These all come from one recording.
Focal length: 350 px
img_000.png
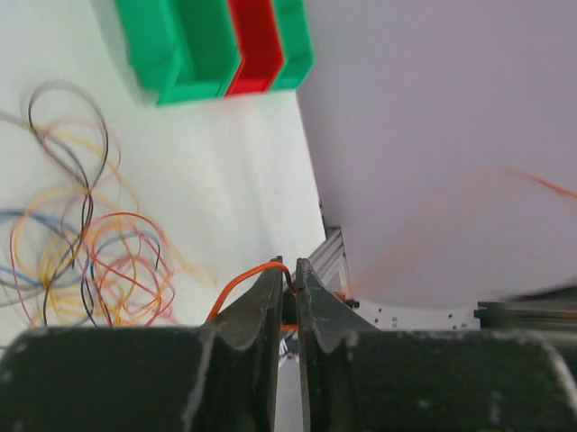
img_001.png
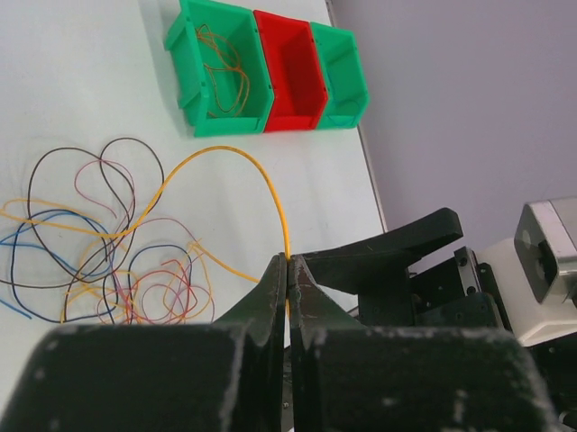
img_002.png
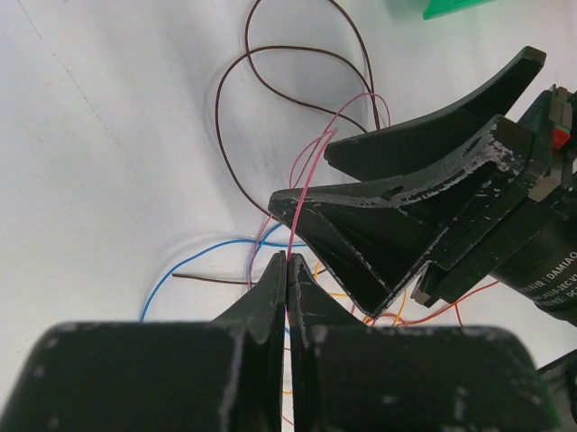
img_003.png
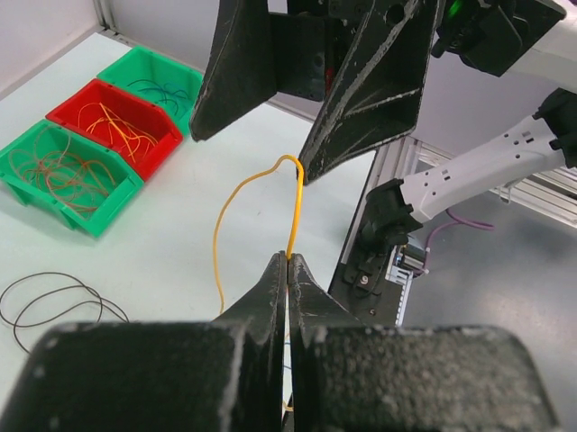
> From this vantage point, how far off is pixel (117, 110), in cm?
66.3 centimetres
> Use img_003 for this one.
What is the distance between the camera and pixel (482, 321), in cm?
61.7 centimetres
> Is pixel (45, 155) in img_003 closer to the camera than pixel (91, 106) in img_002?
No
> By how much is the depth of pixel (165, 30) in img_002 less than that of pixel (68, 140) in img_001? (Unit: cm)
20.1 centimetres
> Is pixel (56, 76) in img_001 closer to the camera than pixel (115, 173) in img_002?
No
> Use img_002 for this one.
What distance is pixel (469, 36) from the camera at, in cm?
27.8 centimetres
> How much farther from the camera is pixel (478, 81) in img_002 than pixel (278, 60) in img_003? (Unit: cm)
5.4 centimetres
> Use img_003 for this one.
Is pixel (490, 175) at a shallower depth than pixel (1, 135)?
Yes
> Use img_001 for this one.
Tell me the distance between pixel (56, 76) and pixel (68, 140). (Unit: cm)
8.2 centimetres
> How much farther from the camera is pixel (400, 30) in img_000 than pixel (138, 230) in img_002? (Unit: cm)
45.7 centimetres
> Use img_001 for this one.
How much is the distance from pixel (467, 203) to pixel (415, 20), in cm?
39.2 centimetres
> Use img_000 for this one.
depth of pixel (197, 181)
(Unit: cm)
51.0 centimetres
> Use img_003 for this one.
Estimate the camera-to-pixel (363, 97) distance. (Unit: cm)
17.7 centimetres
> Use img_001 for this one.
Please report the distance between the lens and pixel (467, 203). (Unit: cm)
71.8 centimetres
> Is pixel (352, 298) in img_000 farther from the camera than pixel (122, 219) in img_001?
Yes
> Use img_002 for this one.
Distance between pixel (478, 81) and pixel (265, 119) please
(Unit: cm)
18.2 centimetres
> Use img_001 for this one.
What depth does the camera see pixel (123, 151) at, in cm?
46.5 centimetres
